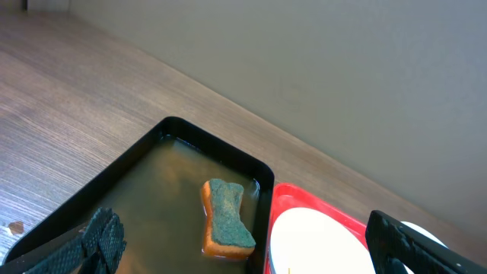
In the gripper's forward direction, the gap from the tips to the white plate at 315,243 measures 7.1 inches.
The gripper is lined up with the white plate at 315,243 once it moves 4.1 inches to the right and 8.7 inches down.
